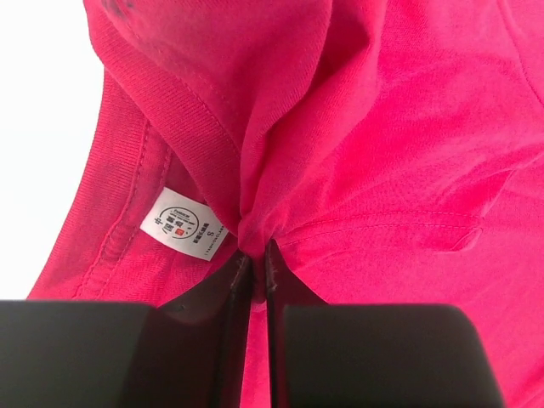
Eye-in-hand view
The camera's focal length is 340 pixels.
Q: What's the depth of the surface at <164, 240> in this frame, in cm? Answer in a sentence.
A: The surface at <164, 240> is at a depth of 13.9 cm.
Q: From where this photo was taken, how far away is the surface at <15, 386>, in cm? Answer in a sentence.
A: In this image, the depth of the surface at <15, 386> is roughly 2.9 cm.
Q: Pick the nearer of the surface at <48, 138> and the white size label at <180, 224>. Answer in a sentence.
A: Checking the surface at <48, 138> against the white size label at <180, 224>, the one with less depth is the surface at <48, 138>.
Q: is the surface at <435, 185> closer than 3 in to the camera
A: No
